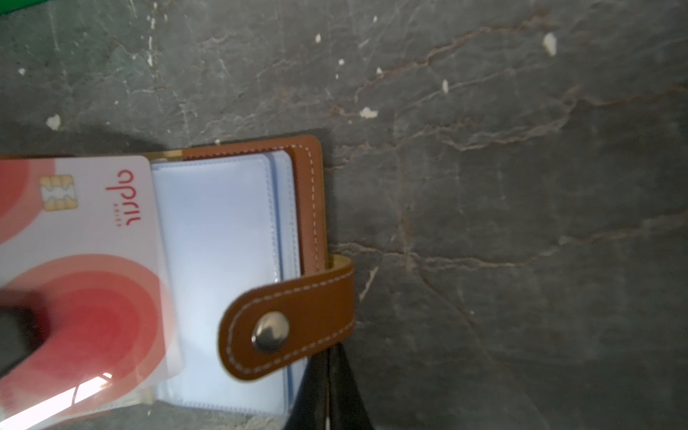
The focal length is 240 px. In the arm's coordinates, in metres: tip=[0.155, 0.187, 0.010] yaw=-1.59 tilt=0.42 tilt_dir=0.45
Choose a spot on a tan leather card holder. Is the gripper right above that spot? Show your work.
Tan leather card holder: at (308, 193)
Spot straight below the gripper: (329, 346)
Offset right in the picture ≈ -0.006 m
Offset up in the picture ≈ 0.058 m
Picture right, in the arm's axes = (cos(yaw), sin(yaw)) = (cos(-1.59), sin(-1.59)) = (-0.019, -1.000)
Picture up, in the arm's axes = (-sin(yaw), cos(yaw)) = (1.000, -0.019)
Move = offset right × picture right + offset up × picture up = -0.006 × (-0.019, -1.000) + 0.058 × (1.000, -0.019) = (0.058, 0.005) m
Target = tip + move = (0.155, 0.187) + (0.058, 0.005) = (0.213, 0.192) m
Length of the move = √(0.058² + 0.005²) = 0.058 m
Lined up (within 0.02 m)? 0.058 ≥ 0.02, so no
